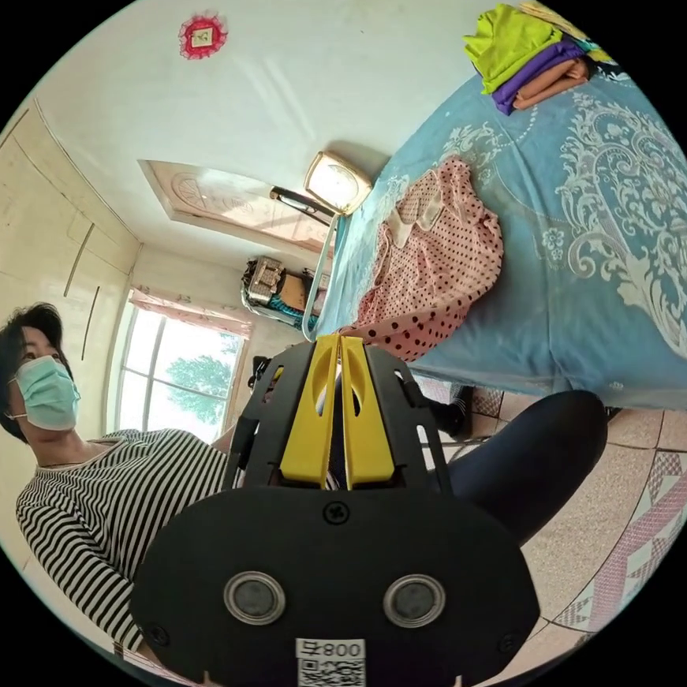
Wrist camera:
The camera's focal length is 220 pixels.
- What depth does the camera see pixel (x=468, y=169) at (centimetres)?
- 45.0 centimetres.
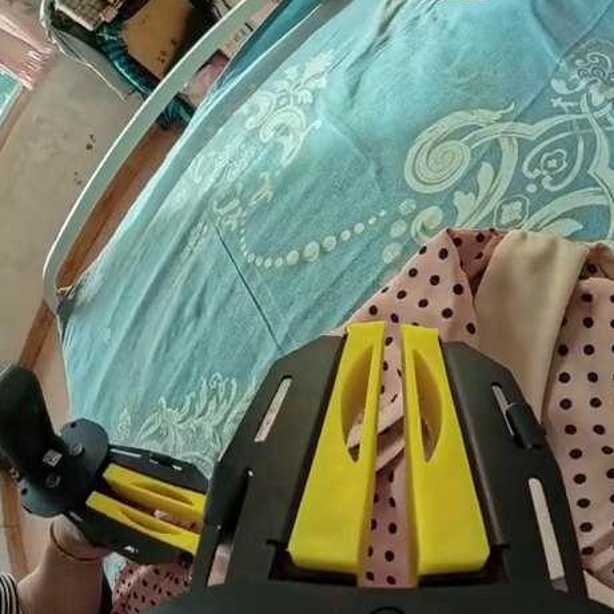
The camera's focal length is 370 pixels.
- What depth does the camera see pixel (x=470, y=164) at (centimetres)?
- 34.4 centimetres.
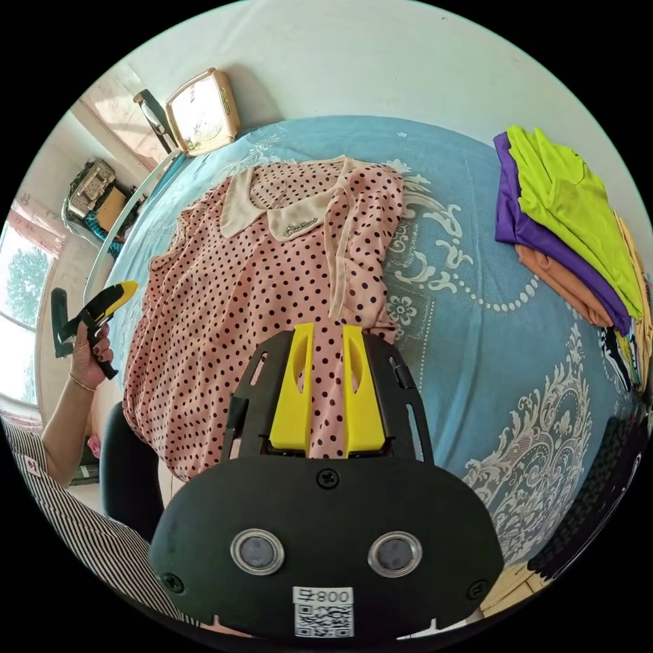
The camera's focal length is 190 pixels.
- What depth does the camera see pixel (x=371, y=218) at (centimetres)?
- 28.6 centimetres.
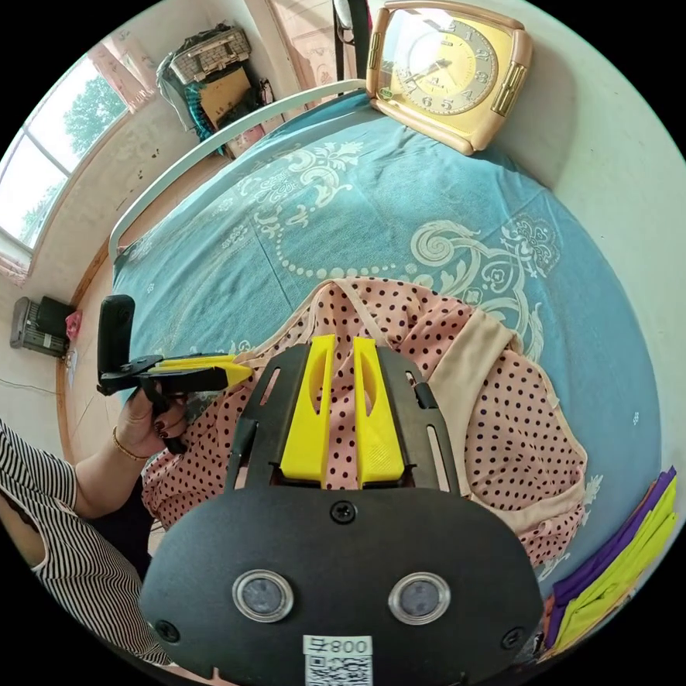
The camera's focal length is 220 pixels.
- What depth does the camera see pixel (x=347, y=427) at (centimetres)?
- 28.5 centimetres.
